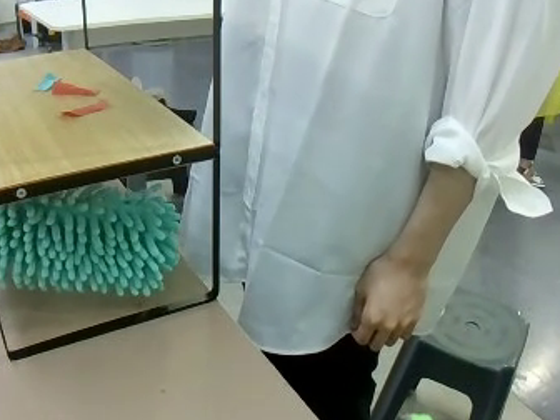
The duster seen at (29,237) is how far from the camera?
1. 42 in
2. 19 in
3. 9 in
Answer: 2
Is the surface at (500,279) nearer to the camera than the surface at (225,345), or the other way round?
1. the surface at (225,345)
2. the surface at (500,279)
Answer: 1
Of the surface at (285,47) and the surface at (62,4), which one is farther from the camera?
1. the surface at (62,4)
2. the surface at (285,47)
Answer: 1
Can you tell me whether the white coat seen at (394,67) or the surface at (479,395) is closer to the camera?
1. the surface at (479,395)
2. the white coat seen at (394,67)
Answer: 2
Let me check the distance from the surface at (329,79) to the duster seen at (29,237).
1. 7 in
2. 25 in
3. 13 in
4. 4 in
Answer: 3
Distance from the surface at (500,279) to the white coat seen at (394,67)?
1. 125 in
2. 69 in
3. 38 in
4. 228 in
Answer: 2
